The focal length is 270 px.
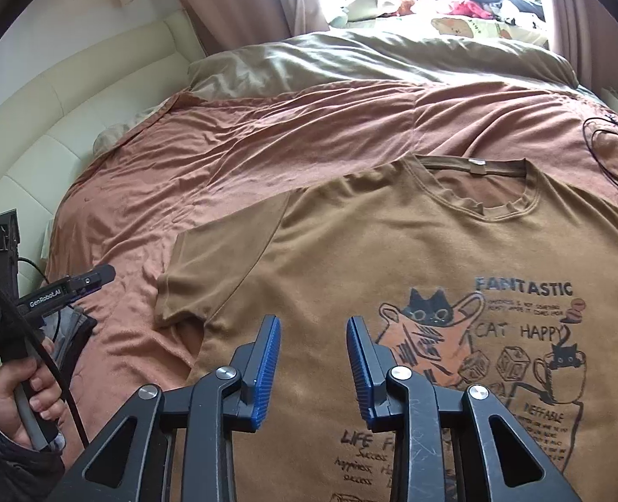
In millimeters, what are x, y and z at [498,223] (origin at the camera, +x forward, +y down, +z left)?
(242, -32, -206)

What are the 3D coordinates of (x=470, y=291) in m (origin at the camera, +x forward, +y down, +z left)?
(0.204, 0.035, -0.141)

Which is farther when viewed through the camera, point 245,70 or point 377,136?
point 245,70

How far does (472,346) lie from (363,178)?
24.6 cm

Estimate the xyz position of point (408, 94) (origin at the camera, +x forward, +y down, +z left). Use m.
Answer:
(0.435, -0.303, -0.192)

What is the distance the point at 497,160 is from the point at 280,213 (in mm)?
322

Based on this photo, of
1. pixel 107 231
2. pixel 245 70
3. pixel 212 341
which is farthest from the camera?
pixel 245 70

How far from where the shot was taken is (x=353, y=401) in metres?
0.173

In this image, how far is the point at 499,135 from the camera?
32.4 centimetres

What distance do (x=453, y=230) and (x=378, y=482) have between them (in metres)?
0.240

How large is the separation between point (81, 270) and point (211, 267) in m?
0.371

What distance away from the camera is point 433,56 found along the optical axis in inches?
23.58

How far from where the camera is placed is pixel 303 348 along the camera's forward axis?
0.697ft

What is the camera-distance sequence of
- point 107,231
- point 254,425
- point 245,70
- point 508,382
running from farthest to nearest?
point 245,70 > point 107,231 > point 508,382 > point 254,425

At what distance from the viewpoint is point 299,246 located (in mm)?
293

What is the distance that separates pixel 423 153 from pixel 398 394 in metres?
0.358

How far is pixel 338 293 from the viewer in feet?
0.792

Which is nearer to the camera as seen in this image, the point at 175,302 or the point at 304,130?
the point at 175,302

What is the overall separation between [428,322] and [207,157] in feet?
1.709

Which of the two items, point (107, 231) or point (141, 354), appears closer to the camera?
point (141, 354)

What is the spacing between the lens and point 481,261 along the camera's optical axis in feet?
0.720

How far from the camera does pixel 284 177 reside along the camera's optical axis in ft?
1.367

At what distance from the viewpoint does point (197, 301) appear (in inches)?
11.16
